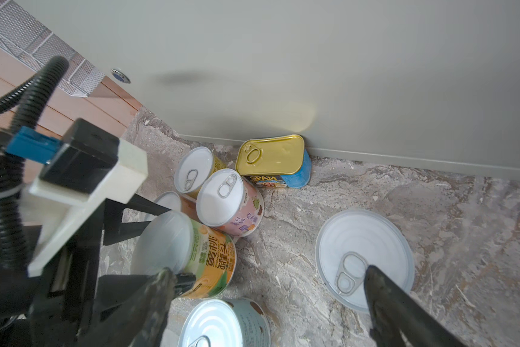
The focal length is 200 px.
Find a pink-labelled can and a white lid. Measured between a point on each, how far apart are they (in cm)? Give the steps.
Pink-labelled can: at (229, 200), depth: about 25.7 cm
White lid: at (358, 236), depth: about 17.7 cm
Offset across the image: about 12.8 cm
Depth offset = 25.7 - 17.7 = 8.0 cm
Straight-line distance = sqrt(offset across the image^2 + depth offset^2) = sqrt(12.8^2 + 8.0^2) = 15.1 cm
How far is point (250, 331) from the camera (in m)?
0.196
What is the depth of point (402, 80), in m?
0.150
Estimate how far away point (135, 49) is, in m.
0.240
